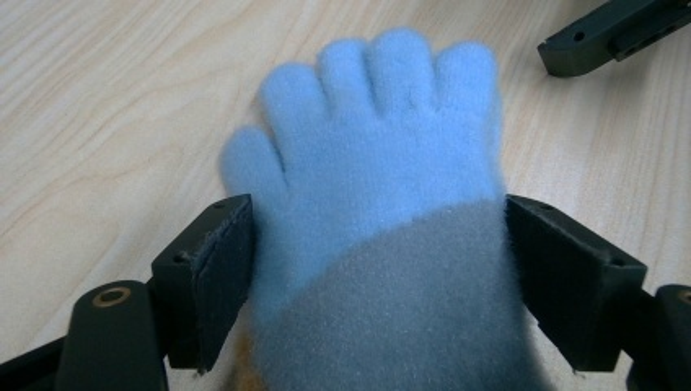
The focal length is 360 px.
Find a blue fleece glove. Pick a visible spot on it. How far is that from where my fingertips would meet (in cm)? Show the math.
Where the fingertips would meet: at (375, 219), depth ≈ 11.4 cm
Blue fleece glove: at (380, 155), depth ≈ 9.1 cm
Forward = object depth − fingertip depth = 9.1 − 11.4 = -2.3 cm
Right of the fingertips ≈ -0.1 cm
Down from the fingertips ≈ -1.8 cm
Distance = √(forward² + right² + down²) = √((-2.3)² + (-0.1)² + (-1.8)²) = 2.9 cm
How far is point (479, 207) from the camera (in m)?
0.09
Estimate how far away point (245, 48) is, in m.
0.14
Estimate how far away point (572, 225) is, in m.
0.07
